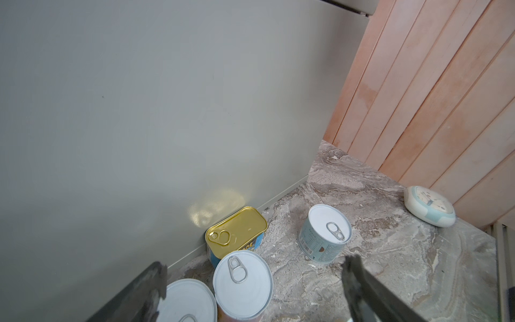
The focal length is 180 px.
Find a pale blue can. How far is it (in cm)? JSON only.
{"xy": [324, 233], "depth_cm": 29.5}
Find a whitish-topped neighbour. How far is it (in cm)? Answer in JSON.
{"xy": [189, 301], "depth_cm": 20.2}
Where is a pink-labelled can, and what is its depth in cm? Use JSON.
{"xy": [242, 278], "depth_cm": 22.8}
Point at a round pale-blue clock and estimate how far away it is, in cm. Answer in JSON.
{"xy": [430, 206], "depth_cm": 41.8}
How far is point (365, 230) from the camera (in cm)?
38.8
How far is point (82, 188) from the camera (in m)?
0.14
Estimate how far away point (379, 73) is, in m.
0.57
